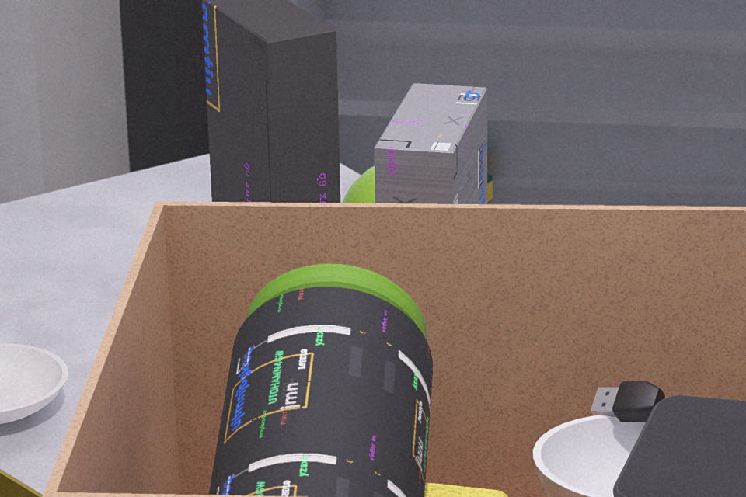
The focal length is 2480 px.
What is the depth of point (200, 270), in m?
1.08
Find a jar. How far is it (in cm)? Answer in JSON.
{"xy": [327, 390], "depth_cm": 91.7}
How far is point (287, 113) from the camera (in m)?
1.27
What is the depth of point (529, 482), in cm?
111.4
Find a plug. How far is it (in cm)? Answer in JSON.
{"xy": [627, 401], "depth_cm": 100.7}
